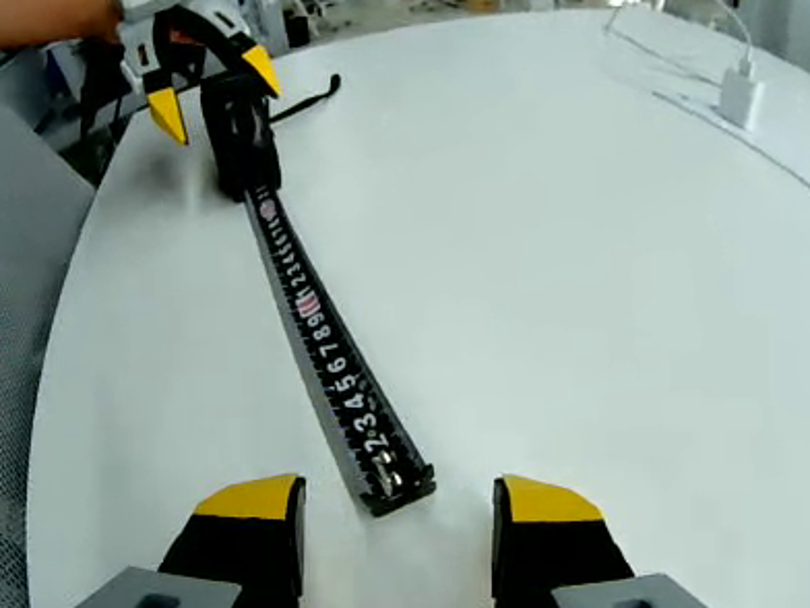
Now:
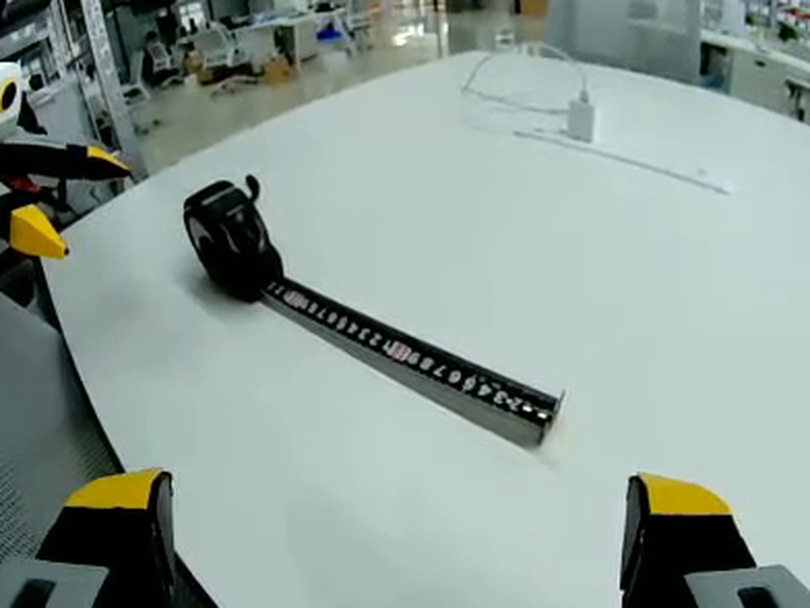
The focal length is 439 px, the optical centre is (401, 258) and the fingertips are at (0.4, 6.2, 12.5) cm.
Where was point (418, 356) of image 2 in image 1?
[320, 319]
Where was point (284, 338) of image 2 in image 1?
[233, 246]
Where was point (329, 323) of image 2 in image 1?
[275, 245]
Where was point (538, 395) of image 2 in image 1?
[410, 449]
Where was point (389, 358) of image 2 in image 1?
[293, 309]
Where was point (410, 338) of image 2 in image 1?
[324, 293]
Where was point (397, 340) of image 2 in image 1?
[315, 289]
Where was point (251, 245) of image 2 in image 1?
[247, 135]
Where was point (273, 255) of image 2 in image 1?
[271, 155]
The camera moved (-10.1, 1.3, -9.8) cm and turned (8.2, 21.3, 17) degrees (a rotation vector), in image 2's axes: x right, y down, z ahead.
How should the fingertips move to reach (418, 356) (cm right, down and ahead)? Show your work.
Match in image 1: (320, 319)
Lens distortion: small
With the camera's turn undone = (320, 319) rotated by (-8.2, -21.3, -17) degrees = (163, 451)
Parallax in x = 163 − 418 = -255 px
Pixels from centre = 163 − 401 = -238 px
Depth = (focal length × move right − pixels from centre × move ahead) / parallax = (439 × (-10.1) − (-238) × (-9.8)) / (-255) = (-4433.9 − 2332.4) / (-255) = -6766.3 / (-255) = 26.5 cm
Right of the camera = (x − centre x) × depth / focal length = (418 − 401) × 26.5 / 439 = 1.0 cm
Down from the camera = (y − centre y) × depth / focal length = (356 − 258) × 26.5 / 439 = 5.9 cm
From the fingertips = (right, down, depth) − fingertips = (1.0, 5.9, 26.5) − (0.4, 6.2, 12.5) = (0.6, -0.3, 14.0) cm
Between the fingers? no
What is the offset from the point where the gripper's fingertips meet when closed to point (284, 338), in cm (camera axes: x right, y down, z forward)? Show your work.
Match in image 1: (233, 246)
Lens distortion: small
With the camera's turn undone = (233, 246) rotated by (-8.2, -21.3, -17) degrees = (16, 407)
Parallax in x = 16 − 284 = -268 px
Pixels from centre = 16 − 401 = -385 px
Depth = (focal length × move right − pixels from centre × move ahead) / parallax = (439 × (-10.1) − (-385) × (-9.8)) / (-268) = (-4433.9 − 3773) / (-268) = -8206.9 / (-268) = 30.6 cm
Right of the camera ≈ -8.5 cm
Down from the camera ≈ 5.7 cm
From the fingertips = (right, down, depth) − fingertips = (-8.5, 5.7, 30.6) − (0.4, 6.2, 12.5) = (-8.9, -0.5, 18.1) cm
Between the fingers? no
